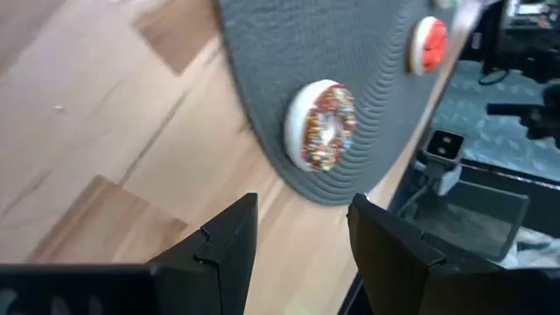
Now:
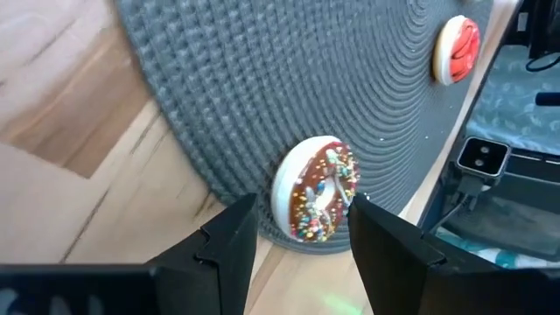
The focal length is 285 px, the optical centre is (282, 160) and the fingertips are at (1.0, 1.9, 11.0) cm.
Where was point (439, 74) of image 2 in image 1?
[413, 64]
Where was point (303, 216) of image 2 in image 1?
[313, 138]
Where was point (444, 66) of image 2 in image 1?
[417, 57]
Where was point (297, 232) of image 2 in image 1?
[307, 153]
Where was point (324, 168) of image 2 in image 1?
[332, 101]
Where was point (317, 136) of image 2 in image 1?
[324, 80]
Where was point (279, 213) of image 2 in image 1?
[293, 137]
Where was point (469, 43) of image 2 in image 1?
[439, 39]
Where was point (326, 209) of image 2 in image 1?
[329, 143]
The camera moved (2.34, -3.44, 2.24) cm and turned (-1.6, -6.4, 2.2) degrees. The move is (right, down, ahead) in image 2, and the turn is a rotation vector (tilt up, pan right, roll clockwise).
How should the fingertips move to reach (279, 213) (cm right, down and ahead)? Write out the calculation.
Match in image 1: (293, 137)
Lens distortion: small
Without the rotation = (293, 137) rotated by (1.6, 6.4, -2.2) degrees = (324, 128)
Disparity in y = 128 - 213 = -85 px
Pixels from centre = 128 - 160 = -32 px
Depth = (focal length * move down - pixels from centre * move ahead) / disparity = (285 * (-3.44) - (-32) * 2.24) / (-85) = (-980.4 - (-71.68)) / (-85) = -908.72 / (-85) = 10.7 cm
Right of the camera = (x - centre x) * depth / focal length = (279 - 282) * 10.7 / 285 = -0.1 cm
Down from the camera = (y - centre y) * depth / focal length = (213 - 160) * 10.7 / 285 = 2.0 cm
Offset = (right, down, depth) - fingertips = (-0.1, 2.0, 10.7) - (1.0, 1.9, 11.0) = (-1.1, 0.1, -0.3) cm
Would closing now pinch that exact spot? yes
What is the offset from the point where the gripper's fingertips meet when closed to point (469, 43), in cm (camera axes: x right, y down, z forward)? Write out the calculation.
Match in image 1: (439, 39)
Lens distortion: small
Without the rotation = (439, 39) rotated by (1.6, 6.4, -2.2) degrees = (480, 13)
Disparity in y = 13 - 43 = -30 px
Pixels from centre = 13 - 160 = -147 px
Depth = (focal length * move down - pixels from centre * move ahead) / disparity = (285 * (-3.44) - (-147) * 2.24) / (-30) = (-980.4 - (-329.28)) / (-30) = -651.12 / (-30) = 21.7 cm
Right of the camera ≈ 14.5 cm
Down from the camera ≈ -9.1 cm
Offset = (right, down, depth) - fingertips = (14.5, -9.1, 21.7) - (1.0, 1.9, 11.0) = (13.5, -11.0, 10.7) cm
Would closing now pinch that exact spot? no
